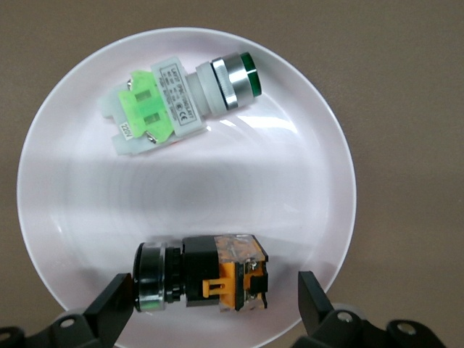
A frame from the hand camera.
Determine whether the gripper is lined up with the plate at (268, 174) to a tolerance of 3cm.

No

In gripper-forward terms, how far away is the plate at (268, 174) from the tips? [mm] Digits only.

9

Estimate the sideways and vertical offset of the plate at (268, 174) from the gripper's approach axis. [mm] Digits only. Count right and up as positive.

(32, 60)

